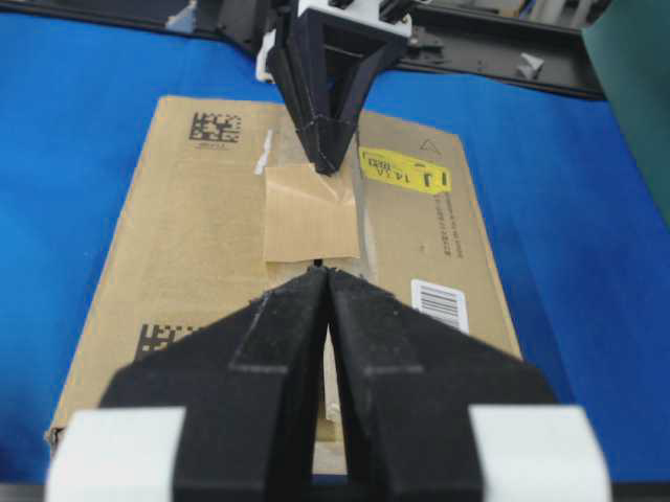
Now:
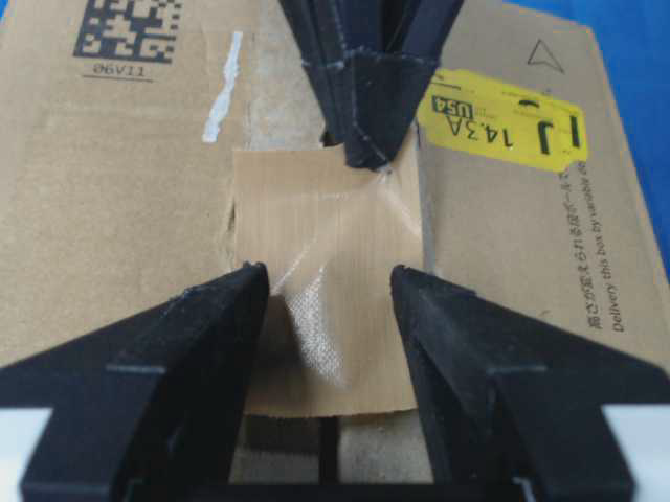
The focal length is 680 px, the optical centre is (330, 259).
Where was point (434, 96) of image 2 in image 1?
[370, 159]
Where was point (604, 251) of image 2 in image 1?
[456, 227]
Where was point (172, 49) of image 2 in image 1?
[237, 137]
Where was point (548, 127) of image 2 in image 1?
[429, 175]
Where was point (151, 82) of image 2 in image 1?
[227, 150]
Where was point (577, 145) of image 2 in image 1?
[445, 184]
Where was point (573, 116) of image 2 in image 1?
[443, 172]
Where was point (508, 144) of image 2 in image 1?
[407, 181]
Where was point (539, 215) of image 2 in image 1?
[422, 211]
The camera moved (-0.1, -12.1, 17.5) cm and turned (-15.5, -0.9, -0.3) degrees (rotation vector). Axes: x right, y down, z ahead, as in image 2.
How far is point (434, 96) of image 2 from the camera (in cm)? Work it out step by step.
In image 1: (370, 159)
Lens distortion: small
Corrected for the turn = (370, 159) rotated by (15.5, 0.9, 0.3) degrees = (386, -42)
Disparity in y = -42 − 96 = -138 px
Pixels from centre = -42 − 259 = -301 px
Depth = (focal length × move down − pixels from centre × move ahead) ÷ disparity = (680 × (-12.1) − (-301) × 17.5) ÷ (-138) = (-8228 − (-5267.5)) ÷ (-138) = -2960.5 ÷ (-138) = 21.5 cm
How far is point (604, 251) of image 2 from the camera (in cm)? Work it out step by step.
In image 1: (456, 227)
Lens distortion: small
Corrected for the turn = (456, 227) rotated by (15.5, 0.9, 0.3) degrees = (475, 36)
Disparity in y = 36 − 251 = -215 px
Pixels from centre = 36 − 259 = -223 px
Depth = (focal length × move down − pixels from centre × move ahead) ÷ disparity = (680 × (-12.1) − (-223) × 17.5) ÷ (-215) = (-8228 − (-3902.5)) ÷ (-215) = -4325.5 ÷ (-215) = 20.1 cm
